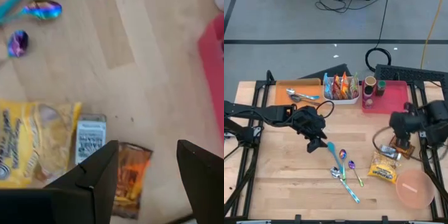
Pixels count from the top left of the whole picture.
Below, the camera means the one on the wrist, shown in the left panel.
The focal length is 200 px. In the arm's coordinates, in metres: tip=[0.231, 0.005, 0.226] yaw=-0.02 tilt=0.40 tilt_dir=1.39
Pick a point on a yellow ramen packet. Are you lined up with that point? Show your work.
Yellow ramen packet: pixel (30, 143)
Going straight down, the gripper lands at: (124, 129)
Offset right in the image ≈ -0.132 m
Offset up in the image ≈ -0.016 m
Image right, in the arm's axes = (cos(yaw), sin(yaw)) = (cos(-0.02), sin(-0.02)) = (1.000, -0.020)
Image up, in the arm's axes = (-sin(yaw), cos(yaw)) = (0.020, 1.000)
Move = offset right × image right + offset up × image up = -0.132 × (1.000, -0.020) + (-0.016) × (0.020, 1.000) = (-0.132, -0.013) m
Goal = tip + move = (0.231, 0.005) + (-0.132, -0.013) = (0.099, -0.008) m
Distance to move = √((-0.132)² + (-0.013)²) = 0.133 m
Lined up (within 0.02 m)? 0.133 ≥ 0.02, so no
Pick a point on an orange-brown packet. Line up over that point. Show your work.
Orange-brown packet: pixel (128, 180)
Going straight down, the gripper lands at: (124, 129)
Offset right in the image ≈ 0.005 m
Offset up in the image ≈ -0.081 m
Image right, in the arm's axes = (cos(yaw), sin(yaw)) = (cos(-0.02), sin(-0.02)) = (1.000, -0.020)
Image up, in the arm's axes = (-sin(yaw), cos(yaw)) = (0.020, 1.000)
Move = offset right × image right + offset up × image up = 0.005 × (1.000, -0.020) + (-0.081) × (0.020, 1.000) = (0.003, -0.081) m
Goal = tip + move = (0.231, 0.005) + (0.003, -0.081) = (0.234, -0.076) m
Distance to move = √(0.003² + (-0.081)²) = 0.081 m
Lined up already (within 0.02 m)? 0.081 ≥ 0.02, so no
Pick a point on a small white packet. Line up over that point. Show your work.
Small white packet: pixel (89, 138)
Going straight down, the gripper lands at: (124, 129)
Offset right in the image ≈ -0.054 m
Offset up in the image ≈ -0.011 m
Image right, in the arm's axes = (cos(yaw), sin(yaw)) = (cos(-0.02), sin(-0.02)) = (1.000, -0.020)
Image up, in the arm's axes = (-sin(yaw), cos(yaw)) = (0.020, 1.000)
Move = offset right × image right + offset up × image up = -0.054 × (1.000, -0.020) + (-0.011) × (0.020, 1.000) = (-0.054, -0.010) m
Goal = tip + move = (0.231, 0.005) + (-0.054, -0.010) = (0.177, -0.005) m
Distance to move = √((-0.054)² + (-0.010)²) = 0.055 m
Lined up already (within 0.02 m)? 0.055 ≥ 0.02, so no
